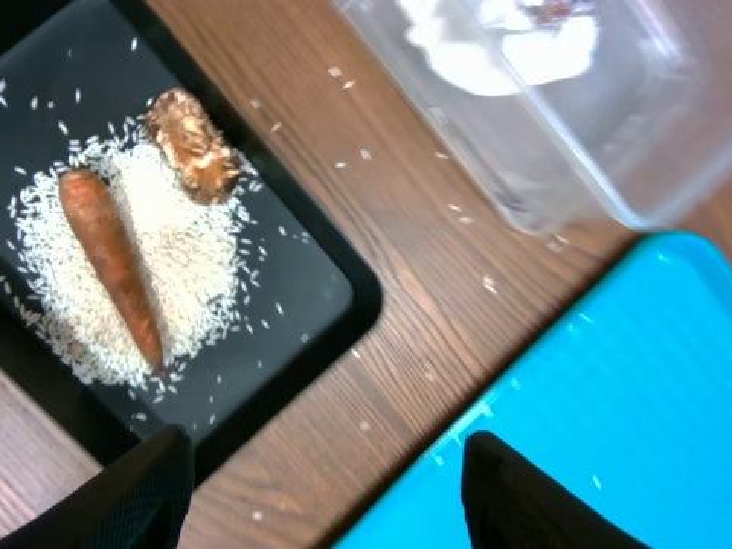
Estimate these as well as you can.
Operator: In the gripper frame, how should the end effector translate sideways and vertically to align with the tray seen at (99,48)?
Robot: 5.3 inches to the left, 2.6 inches up
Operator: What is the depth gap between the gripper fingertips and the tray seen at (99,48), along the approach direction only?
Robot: approx. 9.8 inches
